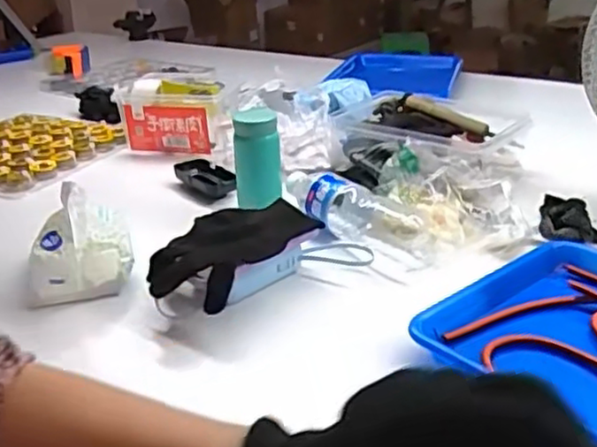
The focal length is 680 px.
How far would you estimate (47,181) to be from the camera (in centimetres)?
98.0

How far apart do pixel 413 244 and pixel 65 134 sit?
673 mm

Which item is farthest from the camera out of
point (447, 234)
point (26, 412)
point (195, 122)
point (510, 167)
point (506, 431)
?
point (195, 122)

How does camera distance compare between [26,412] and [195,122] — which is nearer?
[26,412]

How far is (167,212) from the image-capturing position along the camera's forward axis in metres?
0.890

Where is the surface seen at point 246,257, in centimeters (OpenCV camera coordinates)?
(-5.1, 3.1, 66.0)

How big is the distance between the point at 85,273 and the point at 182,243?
0.106 metres

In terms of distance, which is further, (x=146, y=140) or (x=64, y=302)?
(x=146, y=140)

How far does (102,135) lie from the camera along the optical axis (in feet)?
3.710

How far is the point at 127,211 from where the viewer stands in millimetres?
897

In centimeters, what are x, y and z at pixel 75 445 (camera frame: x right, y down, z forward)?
(-10.1, 9.9, 31.7)

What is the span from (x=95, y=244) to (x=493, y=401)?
517 millimetres

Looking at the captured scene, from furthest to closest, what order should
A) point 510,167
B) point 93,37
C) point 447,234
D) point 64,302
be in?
point 93,37 > point 510,167 > point 447,234 > point 64,302

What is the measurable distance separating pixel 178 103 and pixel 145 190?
17.4 centimetres

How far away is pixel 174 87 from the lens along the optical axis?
1.049 metres

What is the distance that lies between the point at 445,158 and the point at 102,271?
41.7 cm

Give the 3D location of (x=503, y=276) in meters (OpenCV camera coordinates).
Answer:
(0.196, 0.048, 0.669)

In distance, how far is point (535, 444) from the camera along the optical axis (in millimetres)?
254

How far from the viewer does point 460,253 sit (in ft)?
2.471

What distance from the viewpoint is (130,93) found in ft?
3.529

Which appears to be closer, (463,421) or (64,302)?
(463,421)

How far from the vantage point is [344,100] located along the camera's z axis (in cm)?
113.8

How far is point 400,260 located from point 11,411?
46.3 centimetres
